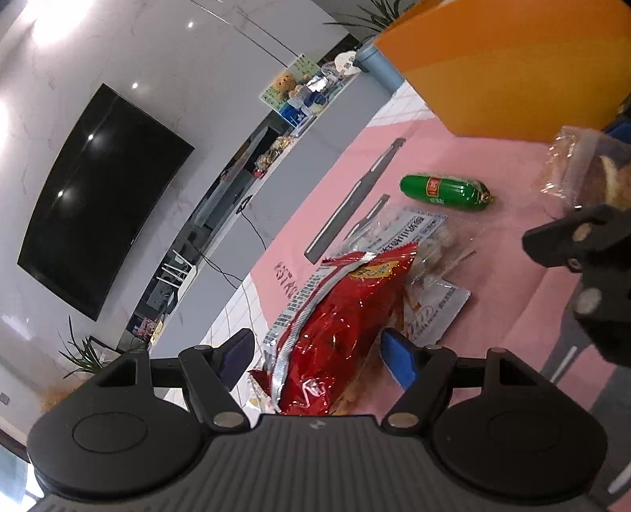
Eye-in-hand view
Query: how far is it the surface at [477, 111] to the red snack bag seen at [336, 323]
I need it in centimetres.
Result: 17.2 cm
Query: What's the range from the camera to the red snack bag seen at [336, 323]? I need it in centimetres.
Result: 11.6 cm
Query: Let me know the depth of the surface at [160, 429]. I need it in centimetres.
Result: 5.1 cm
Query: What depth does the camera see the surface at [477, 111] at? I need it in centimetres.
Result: 16.6 cm
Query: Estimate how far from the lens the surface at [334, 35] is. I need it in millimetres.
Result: 1422 mm
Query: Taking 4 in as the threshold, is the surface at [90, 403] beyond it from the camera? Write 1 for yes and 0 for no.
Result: 0
